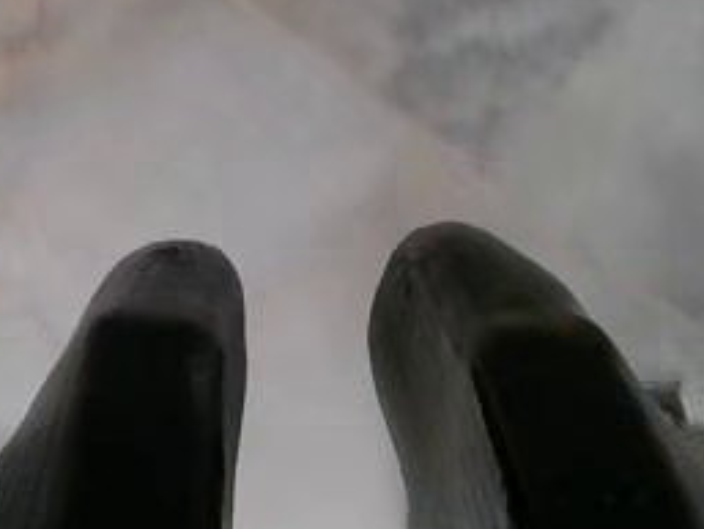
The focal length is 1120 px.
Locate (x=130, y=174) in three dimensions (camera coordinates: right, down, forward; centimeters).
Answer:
(-13.3, -5.4, 64.7)

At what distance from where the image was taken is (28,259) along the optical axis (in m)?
0.652

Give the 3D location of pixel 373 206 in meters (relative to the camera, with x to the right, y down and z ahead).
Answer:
(0.011, -0.034, 0.642)

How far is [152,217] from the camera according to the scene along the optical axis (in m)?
0.648

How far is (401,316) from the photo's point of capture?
0.301 ft

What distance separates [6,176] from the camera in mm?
649

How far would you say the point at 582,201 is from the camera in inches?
25.22

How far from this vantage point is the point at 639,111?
0.637 meters

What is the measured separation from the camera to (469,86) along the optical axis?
2.087ft

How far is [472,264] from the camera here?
89mm

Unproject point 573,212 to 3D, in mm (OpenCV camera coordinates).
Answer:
(123, -30, 641)

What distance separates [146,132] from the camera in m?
0.645
